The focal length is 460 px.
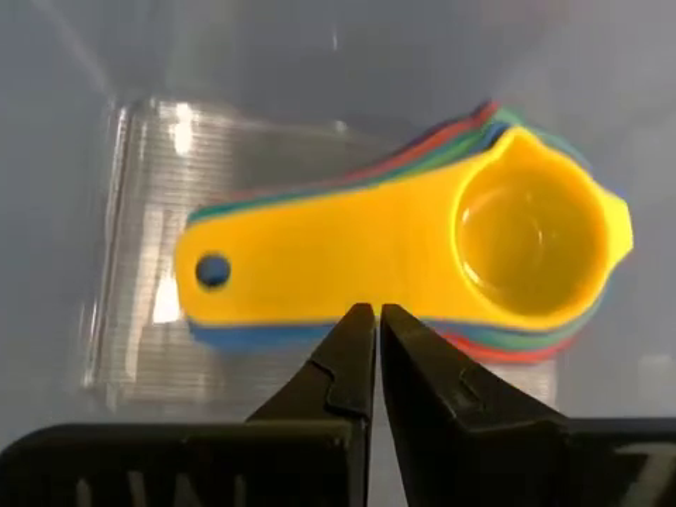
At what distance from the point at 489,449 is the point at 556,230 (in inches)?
4.39

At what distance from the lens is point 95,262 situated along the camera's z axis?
0.182 meters

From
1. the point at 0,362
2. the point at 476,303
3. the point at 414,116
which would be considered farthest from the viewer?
the point at 414,116

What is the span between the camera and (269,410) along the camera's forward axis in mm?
61

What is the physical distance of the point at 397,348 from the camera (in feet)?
0.270

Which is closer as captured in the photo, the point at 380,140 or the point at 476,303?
the point at 476,303

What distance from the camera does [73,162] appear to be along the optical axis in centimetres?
18.5

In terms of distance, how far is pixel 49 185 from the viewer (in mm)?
182

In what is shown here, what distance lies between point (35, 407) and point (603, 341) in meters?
0.247

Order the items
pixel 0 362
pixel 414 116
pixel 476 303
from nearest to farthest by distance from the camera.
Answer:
pixel 476 303
pixel 0 362
pixel 414 116

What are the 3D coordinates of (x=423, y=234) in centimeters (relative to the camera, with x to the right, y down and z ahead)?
(2.3, -0.5, 12.3)

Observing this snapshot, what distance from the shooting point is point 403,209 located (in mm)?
124

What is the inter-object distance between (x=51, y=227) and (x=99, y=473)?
0.175 m

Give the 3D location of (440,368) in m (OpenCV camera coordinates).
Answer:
(0.016, 0.018, 0.072)

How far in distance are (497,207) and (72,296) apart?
16.1 centimetres

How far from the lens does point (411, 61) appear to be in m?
0.217

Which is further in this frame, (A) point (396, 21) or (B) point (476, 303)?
(A) point (396, 21)

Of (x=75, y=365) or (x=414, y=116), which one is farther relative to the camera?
(x=414, y=116)

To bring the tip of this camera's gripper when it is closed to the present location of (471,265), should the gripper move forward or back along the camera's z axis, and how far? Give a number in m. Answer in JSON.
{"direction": "forward", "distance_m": 0.028}

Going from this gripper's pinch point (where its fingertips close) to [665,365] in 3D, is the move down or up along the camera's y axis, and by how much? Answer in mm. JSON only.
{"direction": "down", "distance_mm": 38}

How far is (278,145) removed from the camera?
20.0 centimetres

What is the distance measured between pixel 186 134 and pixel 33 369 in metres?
0.109

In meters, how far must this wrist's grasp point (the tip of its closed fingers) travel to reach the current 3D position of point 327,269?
0.023

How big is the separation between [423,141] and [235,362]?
4.47 inches

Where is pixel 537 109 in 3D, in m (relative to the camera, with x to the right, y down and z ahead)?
(0.100, -0.072, 0.226)

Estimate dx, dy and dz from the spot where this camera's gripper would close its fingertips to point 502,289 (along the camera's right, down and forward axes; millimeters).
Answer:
(37, -7, 27)

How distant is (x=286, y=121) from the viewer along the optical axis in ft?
0.664
